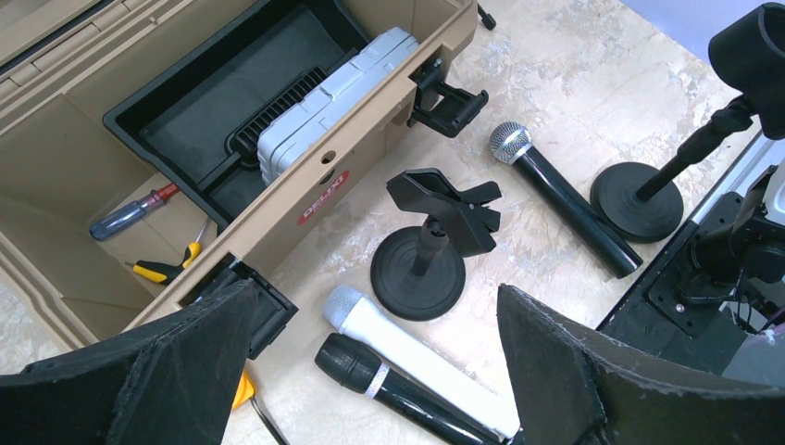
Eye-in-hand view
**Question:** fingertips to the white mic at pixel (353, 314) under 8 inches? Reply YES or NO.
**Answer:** NO

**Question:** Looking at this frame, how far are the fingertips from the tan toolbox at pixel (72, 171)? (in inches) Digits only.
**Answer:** 16.0

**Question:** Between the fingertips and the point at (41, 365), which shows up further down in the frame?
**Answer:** the point at (41, 365)

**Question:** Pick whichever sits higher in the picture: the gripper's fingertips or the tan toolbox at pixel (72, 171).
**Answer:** the tan toolbox at pixel (72, 171)

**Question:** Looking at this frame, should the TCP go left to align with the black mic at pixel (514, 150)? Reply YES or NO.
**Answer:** NO

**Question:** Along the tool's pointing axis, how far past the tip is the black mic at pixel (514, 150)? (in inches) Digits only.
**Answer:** 12.1

